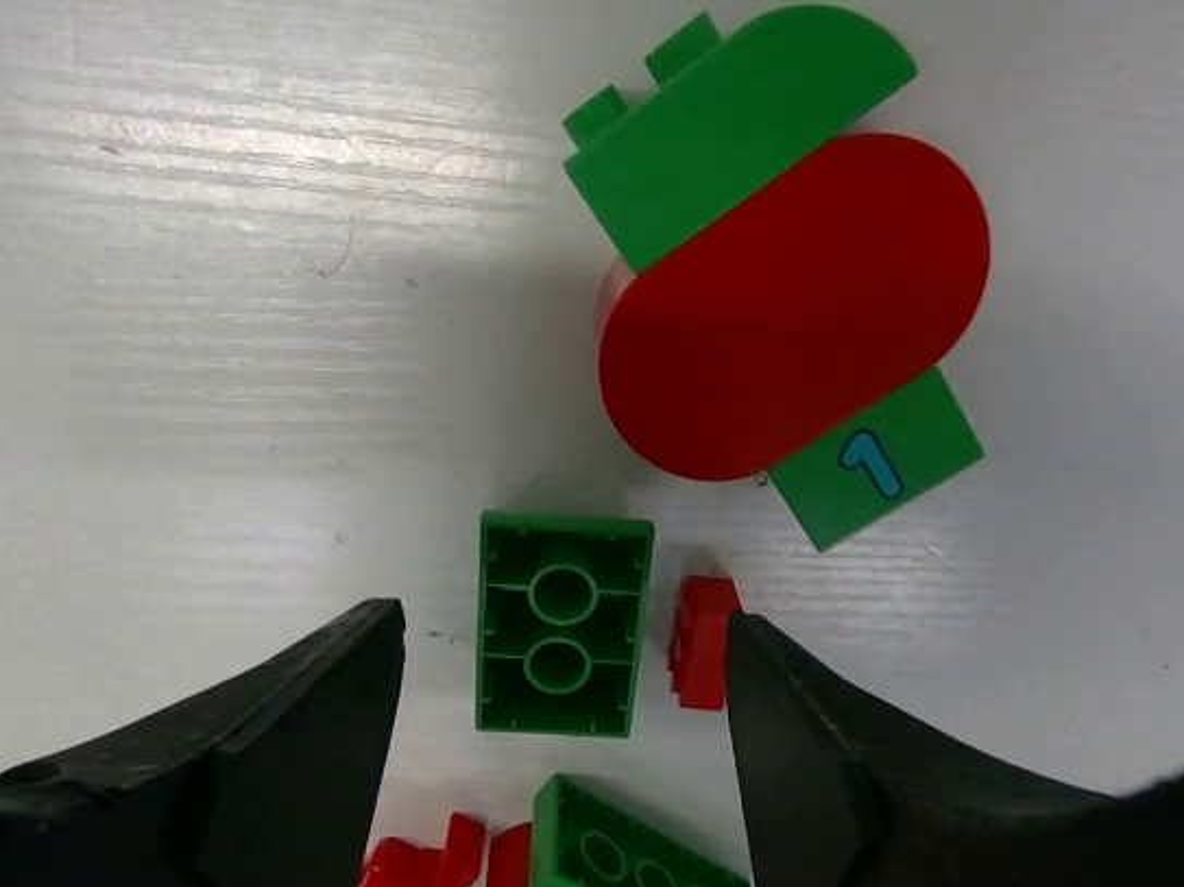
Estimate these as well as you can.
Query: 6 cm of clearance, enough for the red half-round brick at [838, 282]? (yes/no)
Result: yes
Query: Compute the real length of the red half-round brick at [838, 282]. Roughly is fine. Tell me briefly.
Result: 6 cm.
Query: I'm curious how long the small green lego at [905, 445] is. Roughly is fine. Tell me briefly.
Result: Looks like 3 cm.
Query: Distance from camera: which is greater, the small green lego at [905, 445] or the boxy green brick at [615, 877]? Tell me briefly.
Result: The boxy green brick, it's more distant.
